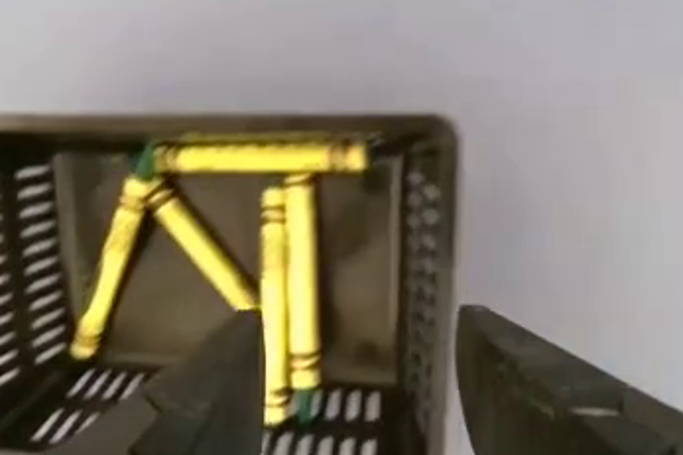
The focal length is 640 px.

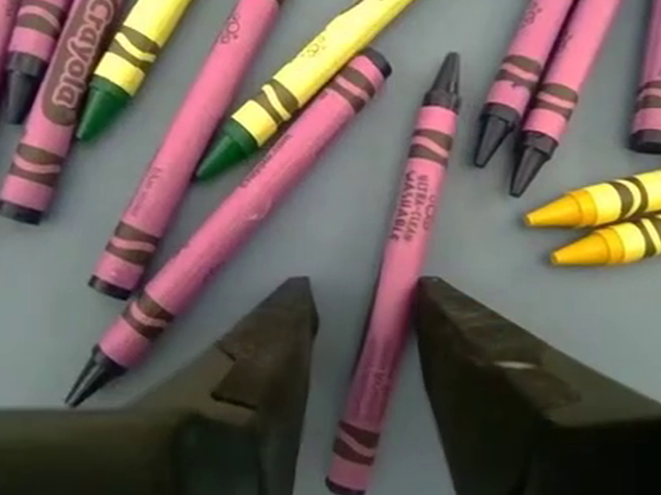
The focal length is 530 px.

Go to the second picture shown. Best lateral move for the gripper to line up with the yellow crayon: right.
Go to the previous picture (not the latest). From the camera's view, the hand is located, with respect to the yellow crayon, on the right.
